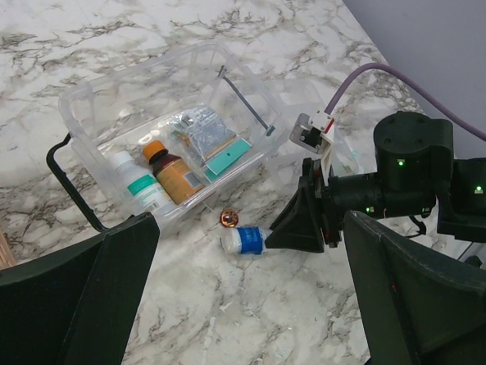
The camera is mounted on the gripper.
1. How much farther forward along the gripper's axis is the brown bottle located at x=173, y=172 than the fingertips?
0.182 metres ahead.
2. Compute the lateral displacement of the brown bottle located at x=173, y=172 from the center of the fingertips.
Just about 0.106 metres left.
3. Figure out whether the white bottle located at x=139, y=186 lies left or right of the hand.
Left.
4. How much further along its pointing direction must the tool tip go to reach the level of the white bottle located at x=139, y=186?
About 0.154 metres, forward only.
